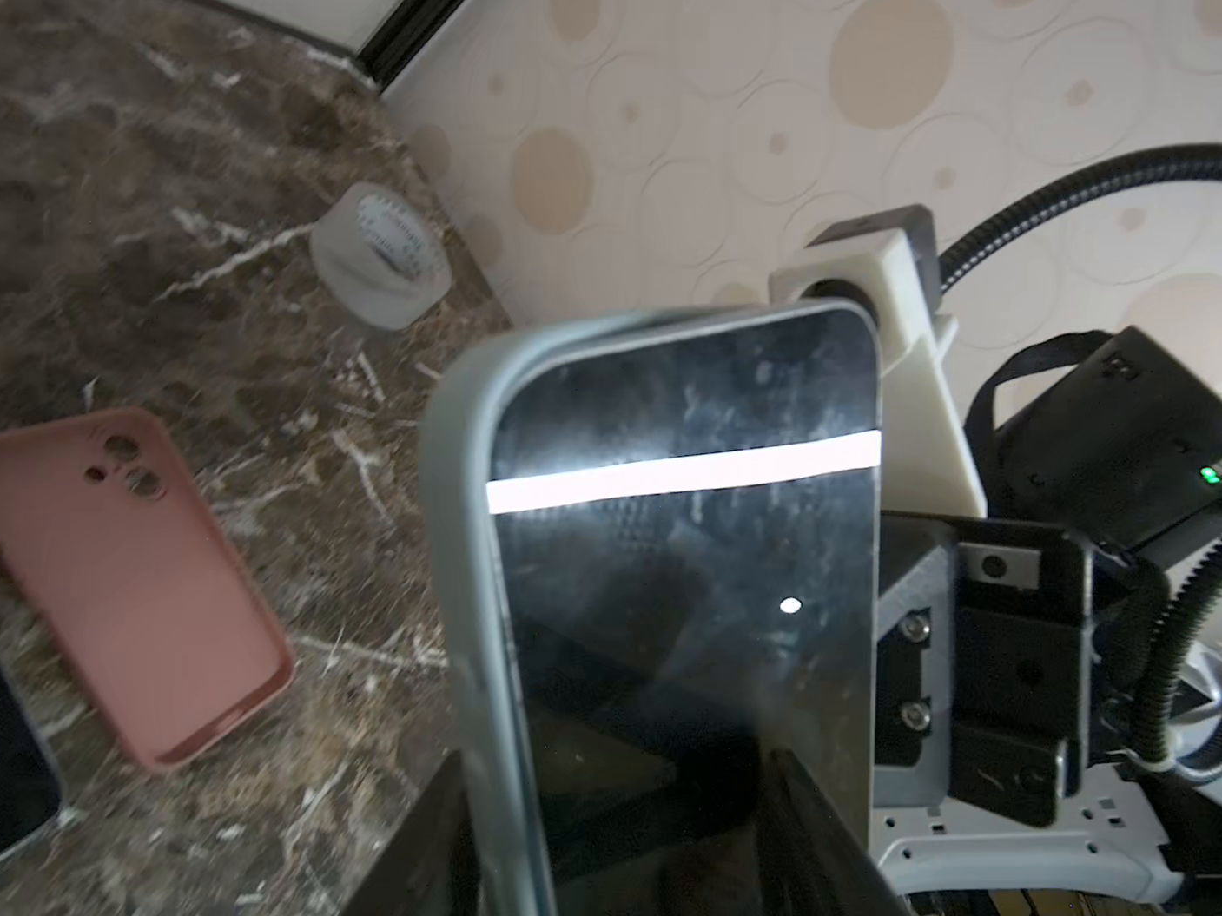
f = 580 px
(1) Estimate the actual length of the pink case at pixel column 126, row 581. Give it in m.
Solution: Approx. 0.152 metres.
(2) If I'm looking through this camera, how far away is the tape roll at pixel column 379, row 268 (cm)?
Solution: Approx. 43.0 centimetres.
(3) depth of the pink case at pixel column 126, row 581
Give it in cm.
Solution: Approx. 26.1 centimetres.
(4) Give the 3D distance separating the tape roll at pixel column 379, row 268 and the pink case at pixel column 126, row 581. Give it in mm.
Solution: Approx. 251 millimetres.
